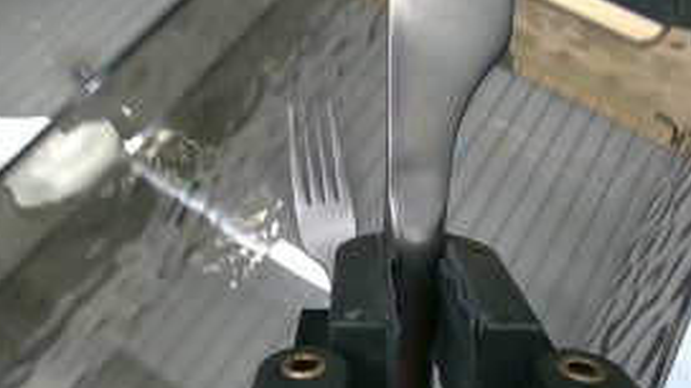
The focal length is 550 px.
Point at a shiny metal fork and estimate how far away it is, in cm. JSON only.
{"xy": [316, 158], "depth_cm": 23.8}
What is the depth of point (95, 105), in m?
0.17
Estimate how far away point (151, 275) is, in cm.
20.0
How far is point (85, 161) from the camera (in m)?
0.17
